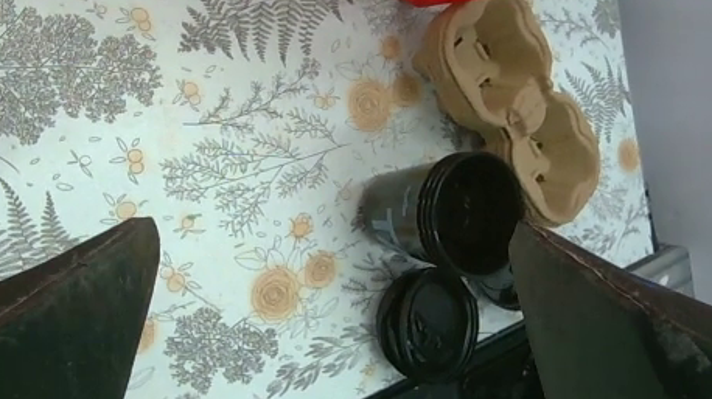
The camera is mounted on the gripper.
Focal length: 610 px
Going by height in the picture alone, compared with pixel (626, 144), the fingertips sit lower.
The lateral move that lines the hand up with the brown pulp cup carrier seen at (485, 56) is 12.7cm to the right.
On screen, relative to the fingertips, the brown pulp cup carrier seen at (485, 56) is higher.
